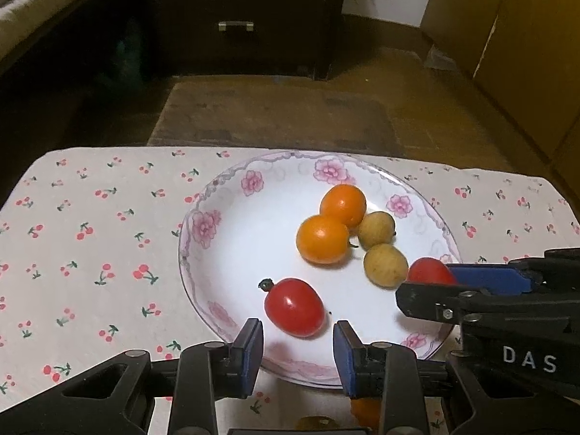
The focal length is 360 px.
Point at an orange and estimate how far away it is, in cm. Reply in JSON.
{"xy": [343, 201], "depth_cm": 24.8}
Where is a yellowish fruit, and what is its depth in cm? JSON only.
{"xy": [386, 267], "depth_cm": 22.7}
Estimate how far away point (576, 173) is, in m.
0.639
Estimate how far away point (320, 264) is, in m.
0.249
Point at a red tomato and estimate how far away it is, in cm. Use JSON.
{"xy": [292, 302], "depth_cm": 19.7}
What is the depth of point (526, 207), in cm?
32.8
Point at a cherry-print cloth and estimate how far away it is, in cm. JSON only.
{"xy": [73, 276], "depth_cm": 21.6}
